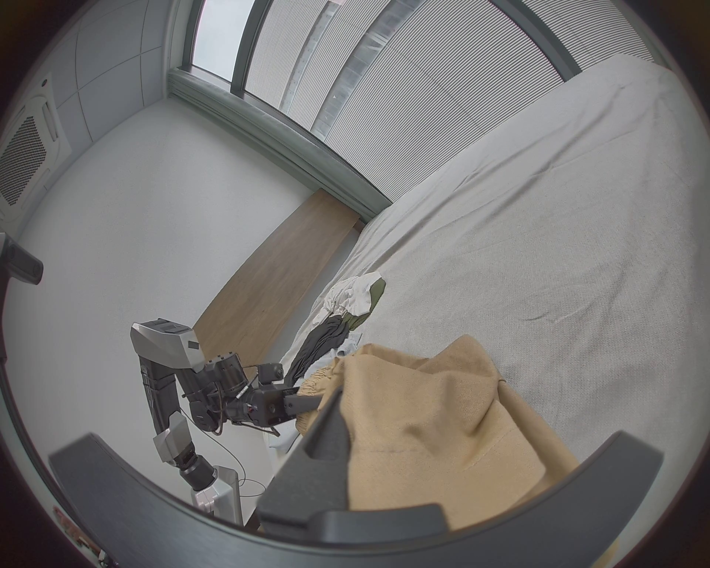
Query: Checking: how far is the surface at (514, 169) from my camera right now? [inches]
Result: Depth: 12.9 in.
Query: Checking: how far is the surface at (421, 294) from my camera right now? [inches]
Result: Depth: 15.1 in.
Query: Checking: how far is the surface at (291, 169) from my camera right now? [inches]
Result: Depth: 52.0 in.
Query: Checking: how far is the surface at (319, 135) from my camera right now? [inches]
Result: Depth: 46.1 in.
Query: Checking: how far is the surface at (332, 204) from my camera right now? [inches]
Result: Depth: 54.6 in.
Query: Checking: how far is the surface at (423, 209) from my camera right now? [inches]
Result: Depth: 26.5 in.
